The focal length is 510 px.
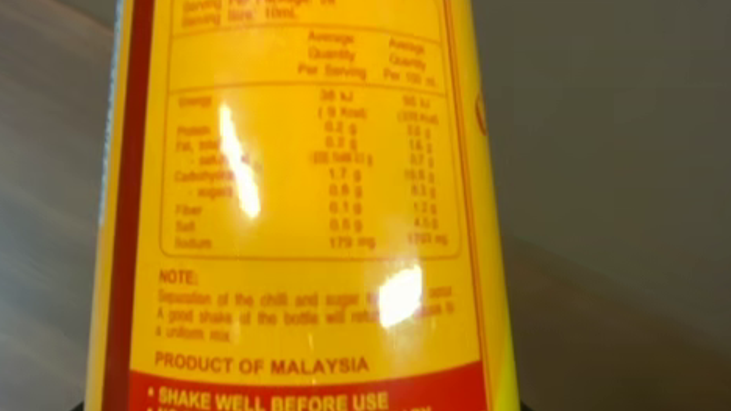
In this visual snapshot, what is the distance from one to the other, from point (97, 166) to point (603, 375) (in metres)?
0.383

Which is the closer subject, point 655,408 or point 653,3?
point 653,3

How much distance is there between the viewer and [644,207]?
14.45 inches

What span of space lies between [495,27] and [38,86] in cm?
31.0

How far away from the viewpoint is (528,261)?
1.390ft

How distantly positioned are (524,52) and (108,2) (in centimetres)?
31.5

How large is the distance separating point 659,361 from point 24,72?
1.715 feet

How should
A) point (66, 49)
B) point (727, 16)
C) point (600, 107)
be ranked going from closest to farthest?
point (727, 16) → point (600, 107) → point (66, 49)

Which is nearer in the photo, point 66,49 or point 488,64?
point 488,64

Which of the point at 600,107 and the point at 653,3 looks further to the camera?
the point at 600,107

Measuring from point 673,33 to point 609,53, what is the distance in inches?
1.20

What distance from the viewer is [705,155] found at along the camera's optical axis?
33.1cm

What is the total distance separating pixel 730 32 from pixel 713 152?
7.5 centimetres

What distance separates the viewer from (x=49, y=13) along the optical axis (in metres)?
0.382

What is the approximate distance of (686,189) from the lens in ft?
1.145

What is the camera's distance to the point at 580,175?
1.199 feet

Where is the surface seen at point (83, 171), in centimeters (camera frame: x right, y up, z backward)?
(-18.2, 2.2, -30.9)

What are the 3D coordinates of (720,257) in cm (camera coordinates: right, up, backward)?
(24.3, -3.6, -37.5)

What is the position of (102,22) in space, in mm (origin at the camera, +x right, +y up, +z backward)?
(-216, 150, -395)

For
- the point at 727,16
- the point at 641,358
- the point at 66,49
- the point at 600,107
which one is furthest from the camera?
the point at 641,358

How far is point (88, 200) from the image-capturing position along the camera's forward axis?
0.978ft

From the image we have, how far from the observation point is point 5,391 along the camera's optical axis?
221 millimetres

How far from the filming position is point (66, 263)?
0.269 metres
